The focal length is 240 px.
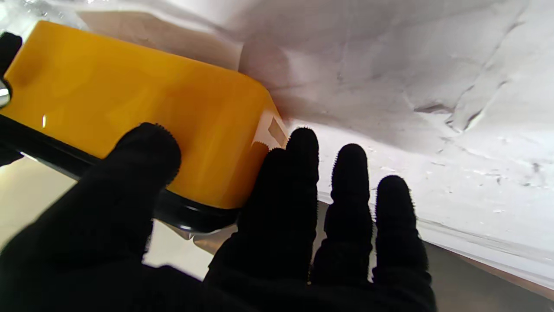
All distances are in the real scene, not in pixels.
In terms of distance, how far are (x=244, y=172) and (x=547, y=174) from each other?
0.523 feet

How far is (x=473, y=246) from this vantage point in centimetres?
31.3

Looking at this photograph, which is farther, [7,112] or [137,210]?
[7,112]

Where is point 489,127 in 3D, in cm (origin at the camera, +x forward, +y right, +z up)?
(11.1, 10.2, 1.6)

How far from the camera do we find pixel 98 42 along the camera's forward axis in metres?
0.125

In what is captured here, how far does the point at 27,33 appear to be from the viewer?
278 mm

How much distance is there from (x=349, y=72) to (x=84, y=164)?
139mm

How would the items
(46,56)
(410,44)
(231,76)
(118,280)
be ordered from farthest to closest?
(46,56)
(231,76)
(410,44)
(118,280)

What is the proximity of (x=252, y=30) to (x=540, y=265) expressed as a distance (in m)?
0.400

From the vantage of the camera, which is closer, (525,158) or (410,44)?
(410,44)

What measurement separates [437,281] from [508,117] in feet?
1.312

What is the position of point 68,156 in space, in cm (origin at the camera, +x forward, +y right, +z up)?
(11.8, -10.4, 0.2)

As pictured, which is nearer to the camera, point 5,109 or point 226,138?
point 226,138

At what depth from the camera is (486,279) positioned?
37.9 centimetres

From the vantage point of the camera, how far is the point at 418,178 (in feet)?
0.635

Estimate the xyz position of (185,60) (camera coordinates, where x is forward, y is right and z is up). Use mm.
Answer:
(114, -43, 48)

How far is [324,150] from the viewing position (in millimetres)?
222

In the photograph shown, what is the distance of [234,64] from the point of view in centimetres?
15.4

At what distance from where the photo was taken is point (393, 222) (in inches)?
4.43

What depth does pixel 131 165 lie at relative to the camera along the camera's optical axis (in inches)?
2.76

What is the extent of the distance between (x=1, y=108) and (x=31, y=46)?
40 millimetres

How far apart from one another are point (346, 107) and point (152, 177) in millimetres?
116

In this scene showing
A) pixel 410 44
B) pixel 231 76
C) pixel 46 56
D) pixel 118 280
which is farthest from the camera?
pixel 46 56
